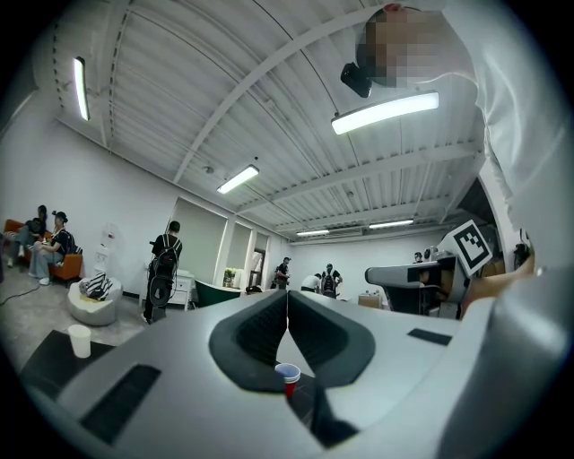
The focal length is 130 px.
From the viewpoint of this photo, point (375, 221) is 382 centimeters away.
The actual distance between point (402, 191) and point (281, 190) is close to 269 centimeters.
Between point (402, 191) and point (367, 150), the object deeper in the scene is point (402, 191).
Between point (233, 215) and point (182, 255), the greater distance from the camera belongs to point (233, 215).
